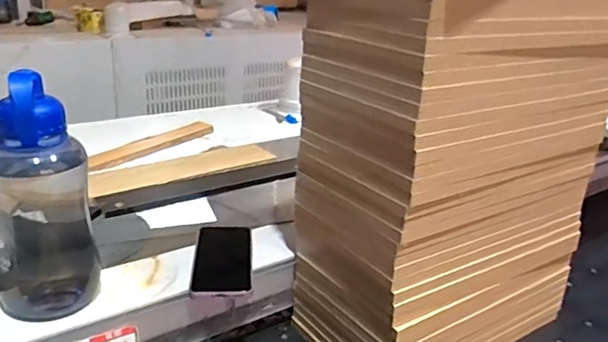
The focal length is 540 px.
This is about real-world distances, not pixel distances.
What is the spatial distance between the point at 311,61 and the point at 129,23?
208.8 cm

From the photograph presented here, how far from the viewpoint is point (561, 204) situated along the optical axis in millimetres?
744

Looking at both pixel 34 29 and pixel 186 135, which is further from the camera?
pixel 34 29

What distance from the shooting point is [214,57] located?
8.617ft

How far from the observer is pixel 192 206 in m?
0.890

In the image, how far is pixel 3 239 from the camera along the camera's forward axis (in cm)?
57.5

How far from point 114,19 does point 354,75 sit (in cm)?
218.0

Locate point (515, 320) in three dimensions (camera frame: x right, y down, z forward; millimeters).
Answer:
(298, 210, 761)

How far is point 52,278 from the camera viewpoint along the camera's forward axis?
59.2cm

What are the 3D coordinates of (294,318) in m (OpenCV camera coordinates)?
(-0.014, 0.213, 0.784)

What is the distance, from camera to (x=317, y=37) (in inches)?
24.39

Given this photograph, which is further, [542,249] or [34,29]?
[34,29]

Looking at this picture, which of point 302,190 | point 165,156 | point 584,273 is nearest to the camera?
point 302,190

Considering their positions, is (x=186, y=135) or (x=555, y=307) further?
(x=186, y=135)

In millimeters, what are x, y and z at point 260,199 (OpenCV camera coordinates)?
(-75, 49, 924)

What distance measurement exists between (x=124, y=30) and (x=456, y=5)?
7.355 feet

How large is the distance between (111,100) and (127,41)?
0.917 feet

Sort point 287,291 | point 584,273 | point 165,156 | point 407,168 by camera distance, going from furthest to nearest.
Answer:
1. point 165,156
2. point 584,273
3. point 287,291
4. point 407,168

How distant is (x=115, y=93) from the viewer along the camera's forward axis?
2.494 m

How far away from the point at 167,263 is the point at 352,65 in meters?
0.364

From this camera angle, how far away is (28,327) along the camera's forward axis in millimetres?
601

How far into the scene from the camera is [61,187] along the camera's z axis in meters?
0.583

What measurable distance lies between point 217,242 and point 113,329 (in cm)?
17.6
